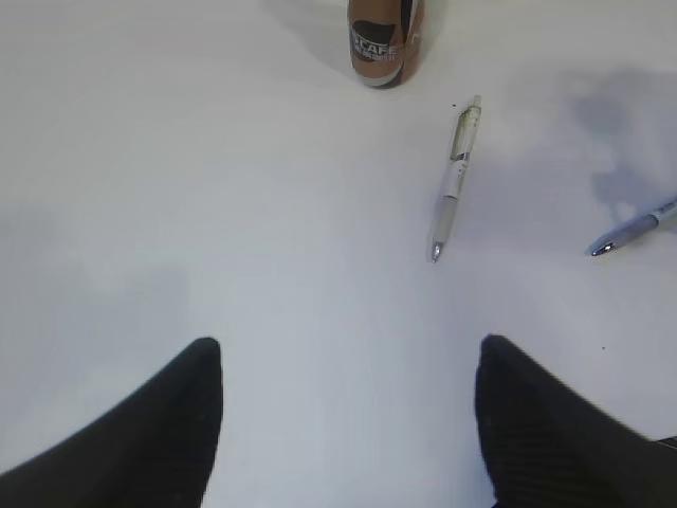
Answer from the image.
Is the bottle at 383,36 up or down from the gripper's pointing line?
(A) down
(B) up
B
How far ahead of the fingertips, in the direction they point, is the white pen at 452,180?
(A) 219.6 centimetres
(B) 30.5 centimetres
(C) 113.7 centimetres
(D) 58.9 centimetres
B
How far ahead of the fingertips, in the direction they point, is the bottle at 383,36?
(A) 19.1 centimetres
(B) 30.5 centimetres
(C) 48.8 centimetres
B
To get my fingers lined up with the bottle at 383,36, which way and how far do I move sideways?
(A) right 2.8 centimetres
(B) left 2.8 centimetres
A
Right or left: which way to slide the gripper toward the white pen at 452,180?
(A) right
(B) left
A
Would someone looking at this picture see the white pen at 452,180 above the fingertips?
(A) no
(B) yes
B
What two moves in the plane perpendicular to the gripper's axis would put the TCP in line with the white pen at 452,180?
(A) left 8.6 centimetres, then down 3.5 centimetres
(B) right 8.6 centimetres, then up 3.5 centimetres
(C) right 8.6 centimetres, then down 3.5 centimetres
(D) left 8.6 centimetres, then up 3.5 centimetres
C
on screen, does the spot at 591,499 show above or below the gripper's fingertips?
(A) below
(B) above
A
